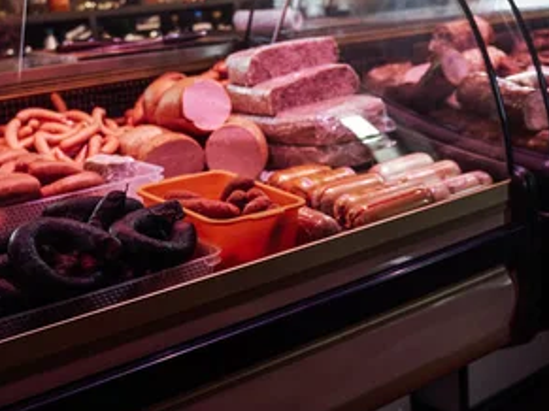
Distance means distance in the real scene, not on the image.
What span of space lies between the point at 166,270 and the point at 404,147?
112 centimetres

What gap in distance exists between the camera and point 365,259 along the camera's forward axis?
234 centimetres

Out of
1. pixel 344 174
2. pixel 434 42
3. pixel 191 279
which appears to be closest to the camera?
pixel 191 279

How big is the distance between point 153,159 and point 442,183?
0.81 meters

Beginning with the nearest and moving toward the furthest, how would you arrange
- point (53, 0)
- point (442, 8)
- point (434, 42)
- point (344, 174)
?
point (344, 174) < point (434, 42) < point (442, 8) < point (53, 0)

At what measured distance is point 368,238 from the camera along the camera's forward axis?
7.65 feet

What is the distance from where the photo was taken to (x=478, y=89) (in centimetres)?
281

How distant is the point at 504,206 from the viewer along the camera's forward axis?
2.67 meters

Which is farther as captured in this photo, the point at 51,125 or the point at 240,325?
the point at 51,125

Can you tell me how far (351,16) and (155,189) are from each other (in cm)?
159

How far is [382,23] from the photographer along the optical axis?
3.58 m

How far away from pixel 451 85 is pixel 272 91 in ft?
1.96

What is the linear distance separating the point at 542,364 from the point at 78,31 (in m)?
3.13

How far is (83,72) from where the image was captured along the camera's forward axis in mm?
3056

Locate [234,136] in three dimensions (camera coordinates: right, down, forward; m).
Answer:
(-0.12, -0.20, 2.75)

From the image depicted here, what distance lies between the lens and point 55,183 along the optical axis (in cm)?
228

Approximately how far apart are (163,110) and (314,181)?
22.0 inches

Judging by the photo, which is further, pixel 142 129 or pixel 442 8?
pixel 442 8

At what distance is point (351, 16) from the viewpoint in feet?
12.2

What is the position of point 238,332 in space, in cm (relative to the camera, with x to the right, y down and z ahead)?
(-8, 27, 206)

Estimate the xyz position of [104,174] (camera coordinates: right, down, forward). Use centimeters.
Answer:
(-44, -8, 247)

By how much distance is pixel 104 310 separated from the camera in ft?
6.17

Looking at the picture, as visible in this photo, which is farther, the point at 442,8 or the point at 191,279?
the point at 442,8
